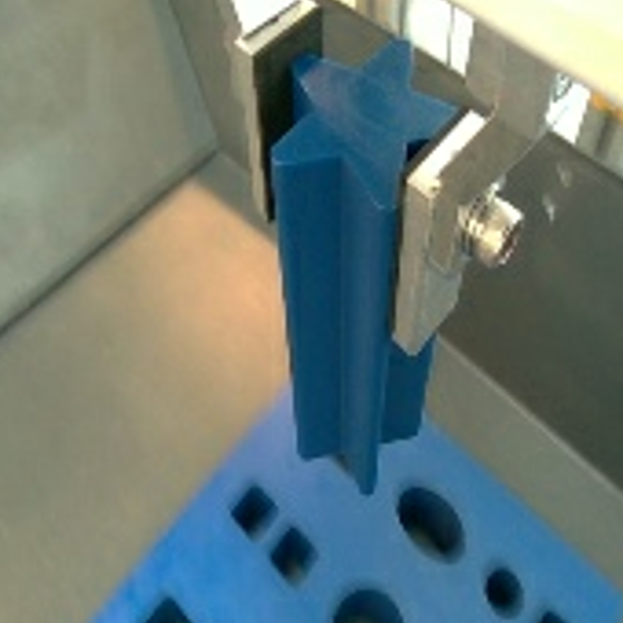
Question: How far away does the spot at pixel (71, 60) sit from the point where this was shot (m)? Round it.
Answer: 0.50

Question: How much further from the camera does the spot at pixel (514, 533) appear to be than the spot at pixel (584, 16) (m)? Round it.
Answer: 0.26

Question: Which sits in front relative to the camera, the spot at pixel (148, 588) or the spot at pixel (34, 218)?
Answer: spot at pixel (148, 588)

Question: How far away does the spot at pixel (474, 214) sit from the point where this was shot (m)? Round it.
Answer: 0.11

Question: How far apart, point to point, are the spot at pixel (474, 214) and the spot at pixel (434, 459) (m)? Round it.
Answer: 0.27

Question: Camera distance of the spot at pixel (434, 459) (m)? Round it.
Answer: 0.36

Question: What is the direct line distance between the spot at pixel (34, 218) and the spot at pixel (148, 588) (m)? Round it.
Answer: 0.28

